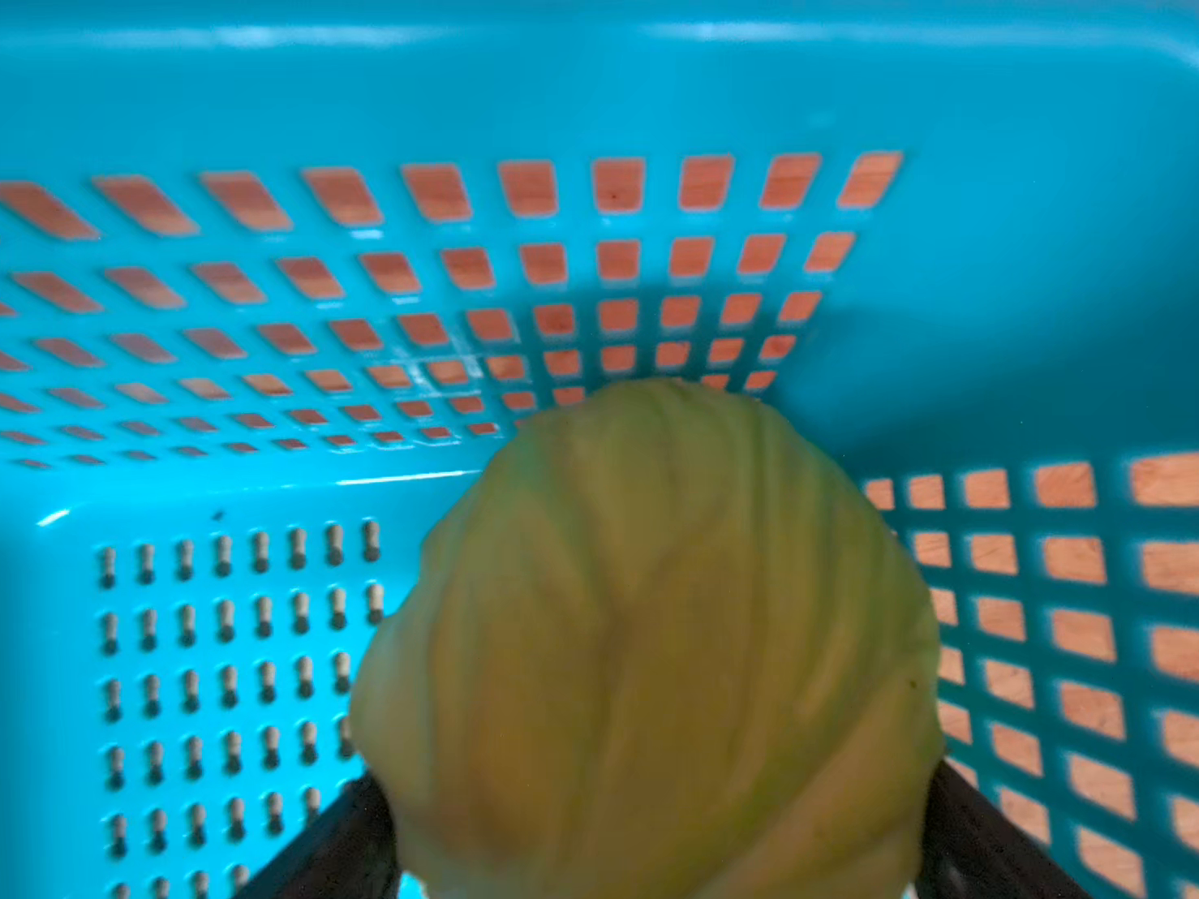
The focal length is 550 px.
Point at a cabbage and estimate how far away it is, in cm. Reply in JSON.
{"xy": [646, 732], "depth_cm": 7.1}
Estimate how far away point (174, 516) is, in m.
0.137
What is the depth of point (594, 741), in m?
0.071
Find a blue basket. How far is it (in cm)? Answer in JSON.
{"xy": [321, 289], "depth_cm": 7.8}
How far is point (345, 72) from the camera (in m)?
0.050
